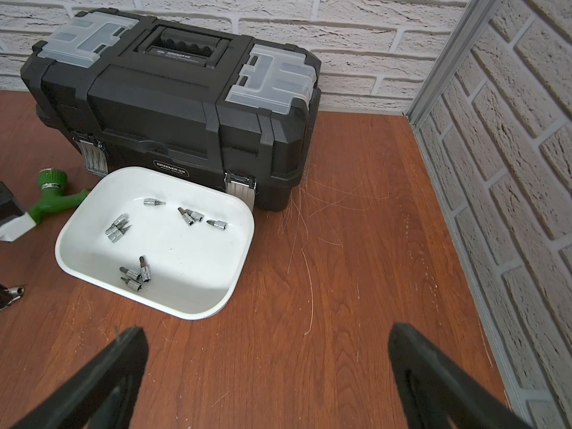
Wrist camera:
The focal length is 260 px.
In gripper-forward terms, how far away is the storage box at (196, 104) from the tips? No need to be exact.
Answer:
11 inches.
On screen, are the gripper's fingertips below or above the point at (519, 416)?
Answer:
Above.
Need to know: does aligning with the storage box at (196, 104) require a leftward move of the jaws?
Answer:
Yep.
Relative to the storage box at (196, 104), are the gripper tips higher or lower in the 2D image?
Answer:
Lower.
